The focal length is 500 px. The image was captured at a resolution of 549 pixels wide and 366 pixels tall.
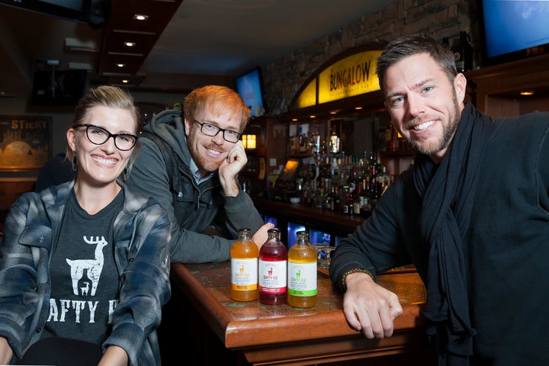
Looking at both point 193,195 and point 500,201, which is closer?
point 500,201

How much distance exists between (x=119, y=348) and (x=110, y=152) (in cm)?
67

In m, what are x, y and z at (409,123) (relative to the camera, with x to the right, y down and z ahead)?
(0.43, -0.19, 1.59)

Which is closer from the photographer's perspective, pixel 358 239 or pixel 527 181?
pixel 527 181

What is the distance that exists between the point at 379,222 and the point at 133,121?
970mm

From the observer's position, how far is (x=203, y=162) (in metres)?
2.37

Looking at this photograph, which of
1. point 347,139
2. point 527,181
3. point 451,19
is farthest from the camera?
point 347,139

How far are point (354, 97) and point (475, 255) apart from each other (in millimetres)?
3614

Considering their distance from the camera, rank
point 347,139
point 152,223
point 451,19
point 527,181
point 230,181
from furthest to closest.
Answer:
point 347,139 > point 451,19 > point 230,181 > point 152,223 > point 527,181

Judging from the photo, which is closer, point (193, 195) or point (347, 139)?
point (193, 195)

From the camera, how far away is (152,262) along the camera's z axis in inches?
66.7

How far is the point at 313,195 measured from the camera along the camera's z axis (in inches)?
228

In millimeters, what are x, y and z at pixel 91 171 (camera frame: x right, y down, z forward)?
(-639, -39, 1755)

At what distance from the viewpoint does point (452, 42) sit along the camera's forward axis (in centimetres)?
402

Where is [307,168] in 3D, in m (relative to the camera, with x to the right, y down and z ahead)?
(0.43, -0.19, 6.47)

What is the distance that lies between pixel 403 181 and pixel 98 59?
6.82 metres

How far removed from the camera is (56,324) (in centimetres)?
167

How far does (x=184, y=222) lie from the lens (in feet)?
8.05

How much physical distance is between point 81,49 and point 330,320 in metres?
6.31

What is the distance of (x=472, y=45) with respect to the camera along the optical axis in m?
3.82

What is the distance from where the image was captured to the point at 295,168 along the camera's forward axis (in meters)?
6.39

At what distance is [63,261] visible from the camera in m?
1.69

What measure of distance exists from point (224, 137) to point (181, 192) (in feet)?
1.07
